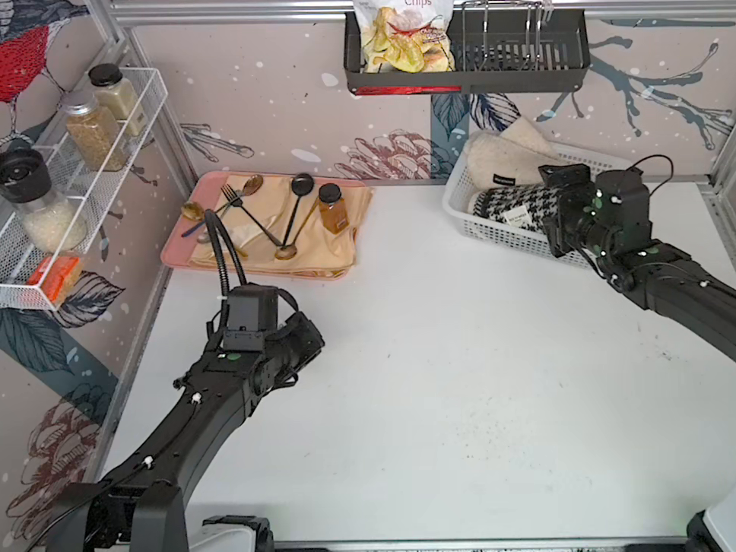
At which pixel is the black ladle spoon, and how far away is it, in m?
(302, 185), 1.216 m
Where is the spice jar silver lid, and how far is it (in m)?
(95, 132), 0.763 m
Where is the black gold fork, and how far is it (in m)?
(230, 195), 1.203 m
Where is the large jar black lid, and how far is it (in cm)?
(20, 176), 64.7 cm
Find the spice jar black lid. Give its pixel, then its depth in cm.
(112, 93), 81.6 cm
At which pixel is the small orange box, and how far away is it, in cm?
(54, 276), 66.8 cm
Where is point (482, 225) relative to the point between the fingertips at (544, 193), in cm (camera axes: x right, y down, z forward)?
-8.6, 5.2, 14.9
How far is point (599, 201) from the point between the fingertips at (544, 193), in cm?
19.9
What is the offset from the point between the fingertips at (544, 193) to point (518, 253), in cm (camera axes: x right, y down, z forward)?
-1.4, 10.6, 17.6
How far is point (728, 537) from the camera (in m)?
0.632
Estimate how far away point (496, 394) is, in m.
0.916
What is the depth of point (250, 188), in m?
1.211
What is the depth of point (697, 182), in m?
1.257
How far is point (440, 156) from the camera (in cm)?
124.1
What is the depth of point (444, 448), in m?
0.867
